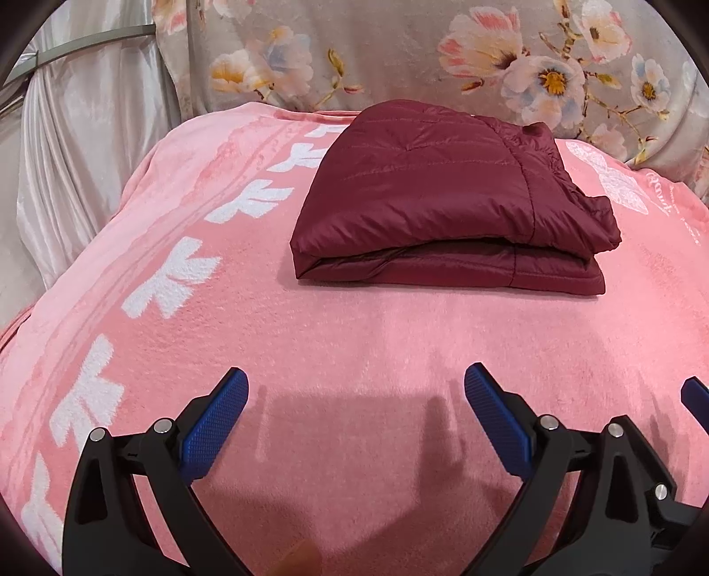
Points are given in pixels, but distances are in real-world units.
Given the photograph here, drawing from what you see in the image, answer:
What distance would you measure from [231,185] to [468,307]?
1.235ft

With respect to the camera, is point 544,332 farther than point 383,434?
Yes

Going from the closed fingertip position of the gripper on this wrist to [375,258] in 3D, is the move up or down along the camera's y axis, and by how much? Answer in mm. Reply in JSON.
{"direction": "up", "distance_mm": 53}

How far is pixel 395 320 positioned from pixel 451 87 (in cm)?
53.8

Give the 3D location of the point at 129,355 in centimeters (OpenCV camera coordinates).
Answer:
(-17.5, 5.3, 15.4)

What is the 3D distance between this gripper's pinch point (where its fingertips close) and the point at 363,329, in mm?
34

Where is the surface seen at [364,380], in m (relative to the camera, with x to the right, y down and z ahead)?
(0.005, 0.049, 0.139)

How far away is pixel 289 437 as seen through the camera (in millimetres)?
118

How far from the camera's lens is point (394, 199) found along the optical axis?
0.156 metres

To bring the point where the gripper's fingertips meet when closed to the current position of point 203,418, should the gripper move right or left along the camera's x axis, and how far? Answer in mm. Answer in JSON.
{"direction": "left", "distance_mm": 49}

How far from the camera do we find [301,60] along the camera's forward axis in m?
0.435

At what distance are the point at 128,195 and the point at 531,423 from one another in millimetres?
683

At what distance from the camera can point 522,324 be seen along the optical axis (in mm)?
150

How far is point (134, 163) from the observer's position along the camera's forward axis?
1.417 ft

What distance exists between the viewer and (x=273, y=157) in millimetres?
428

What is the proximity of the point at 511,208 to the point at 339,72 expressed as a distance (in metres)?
0.536

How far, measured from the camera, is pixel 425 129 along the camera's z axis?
0.223 metres

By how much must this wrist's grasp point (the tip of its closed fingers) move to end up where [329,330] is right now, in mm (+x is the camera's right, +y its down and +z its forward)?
(-15, -9, 34)

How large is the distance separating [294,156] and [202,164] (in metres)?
0.177

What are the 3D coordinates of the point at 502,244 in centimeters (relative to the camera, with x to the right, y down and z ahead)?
(9.7, -2.8, 15.9)

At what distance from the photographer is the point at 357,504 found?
92 millimetres

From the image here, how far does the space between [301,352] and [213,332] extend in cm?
6.9

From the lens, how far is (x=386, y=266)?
175 millimetres

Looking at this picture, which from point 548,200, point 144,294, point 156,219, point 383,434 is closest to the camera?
point 383,434

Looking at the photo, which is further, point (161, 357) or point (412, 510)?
point (161, 357)

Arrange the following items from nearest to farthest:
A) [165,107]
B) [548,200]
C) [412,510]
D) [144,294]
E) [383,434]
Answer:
[412,510] < [383,434] < [548,200] < [144,294] < [165,107]

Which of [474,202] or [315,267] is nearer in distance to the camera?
[474,202]
